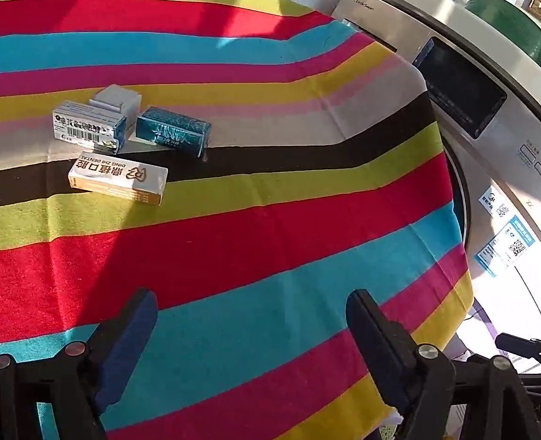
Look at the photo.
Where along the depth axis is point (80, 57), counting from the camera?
From where the picture was taken, point (80, 57) is about 0.27 m away.
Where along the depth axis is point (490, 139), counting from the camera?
From where the picture was taken, point (490, 139) is about 0.34 m away.
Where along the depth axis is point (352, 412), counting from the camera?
From where the picture was taken, point (352, 412) is about 0.17 m away.
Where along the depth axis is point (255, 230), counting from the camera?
From where the picture was taken, point (255, 230) is about 0.24 m away.
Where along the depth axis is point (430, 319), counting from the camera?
From where the picture was taken, point (430, 319) is about 0.26 m away.
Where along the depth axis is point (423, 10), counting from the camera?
From where the picture was taken, point (423, 10) is about 0.38 m away.
